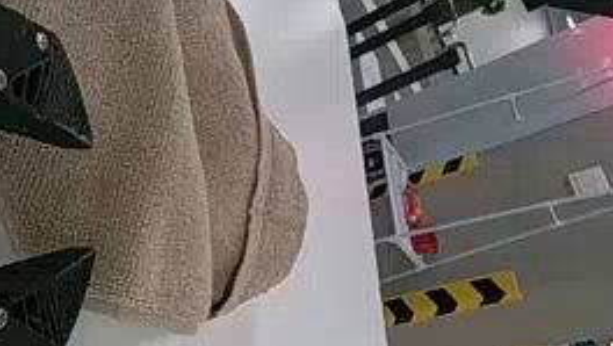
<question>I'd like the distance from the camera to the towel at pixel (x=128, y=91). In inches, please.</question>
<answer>Maybe 9.1 in.</answer>
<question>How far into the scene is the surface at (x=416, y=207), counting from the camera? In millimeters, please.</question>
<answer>Roughly 2160 mm from the viewpoint.</answer>
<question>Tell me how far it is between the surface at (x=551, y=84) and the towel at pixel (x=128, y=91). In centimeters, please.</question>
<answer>They're about 228.6 cm apart.</answer>
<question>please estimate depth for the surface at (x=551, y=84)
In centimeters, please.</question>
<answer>220.6 cm or so.</answer>
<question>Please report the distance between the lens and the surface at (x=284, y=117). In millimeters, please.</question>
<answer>That's 527 mm.</answer>
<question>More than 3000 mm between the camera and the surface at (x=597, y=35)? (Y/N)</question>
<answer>N</answer>
